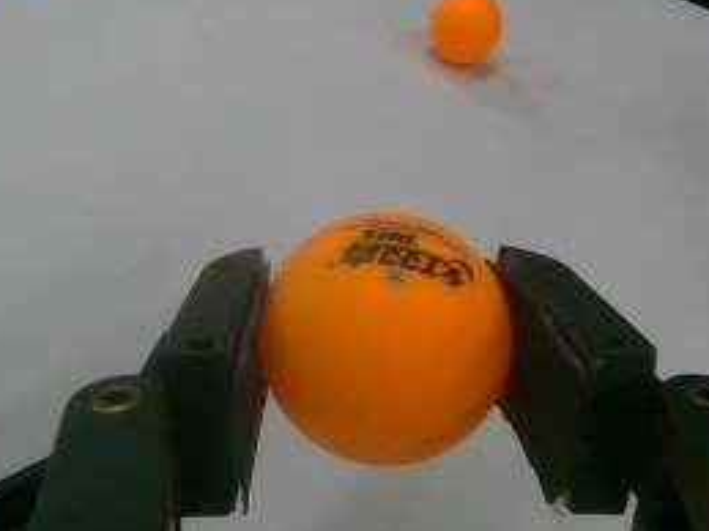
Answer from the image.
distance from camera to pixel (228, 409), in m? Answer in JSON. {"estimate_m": 0.068}
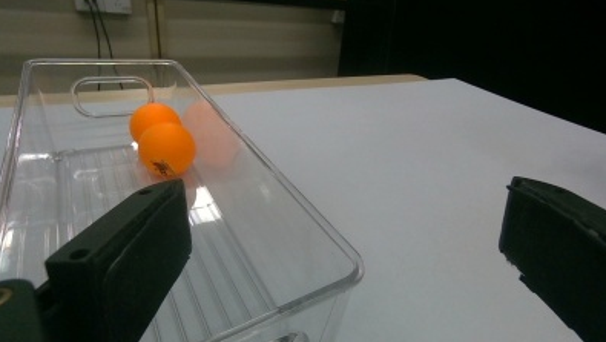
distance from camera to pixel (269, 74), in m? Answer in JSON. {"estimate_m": 1.717}
